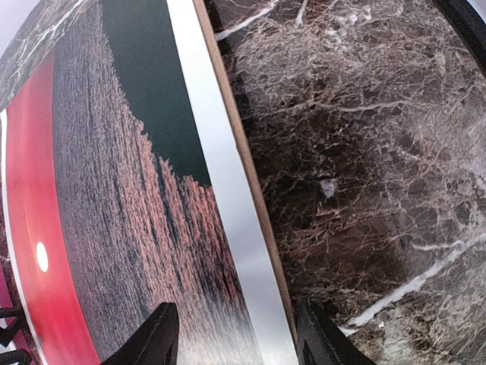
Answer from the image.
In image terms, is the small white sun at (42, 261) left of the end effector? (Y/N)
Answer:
Y
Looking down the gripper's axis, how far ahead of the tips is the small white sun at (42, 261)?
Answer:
2.6 in
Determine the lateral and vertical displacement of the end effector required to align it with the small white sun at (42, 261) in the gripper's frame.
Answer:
left by 6.7 in / down by 2.0 in
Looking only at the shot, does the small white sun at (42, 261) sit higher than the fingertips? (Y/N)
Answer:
Y
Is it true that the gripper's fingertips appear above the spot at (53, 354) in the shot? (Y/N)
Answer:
Y
